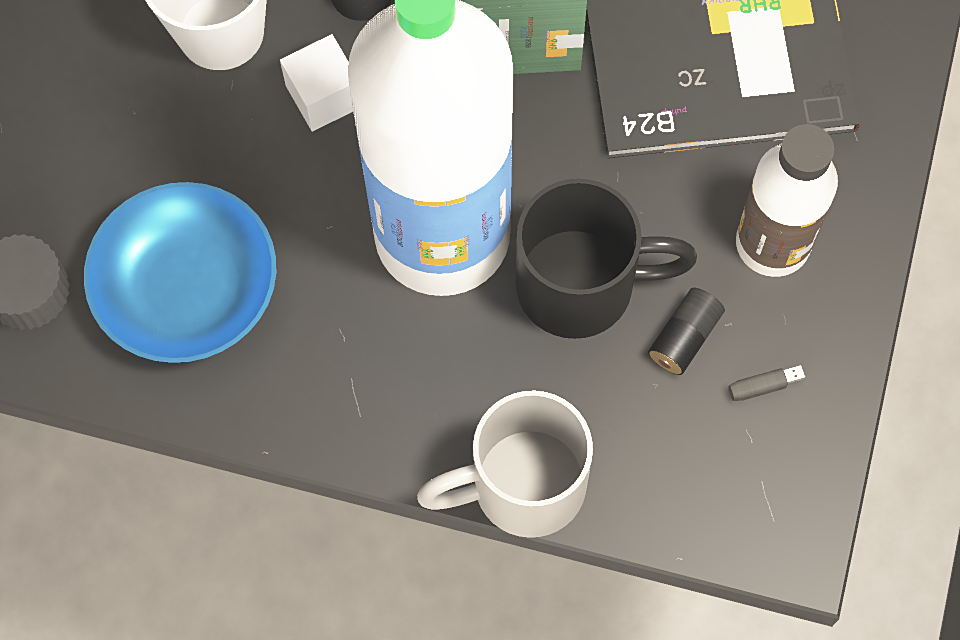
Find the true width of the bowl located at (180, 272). 0.12 meters
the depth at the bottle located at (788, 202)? 1.13 meters
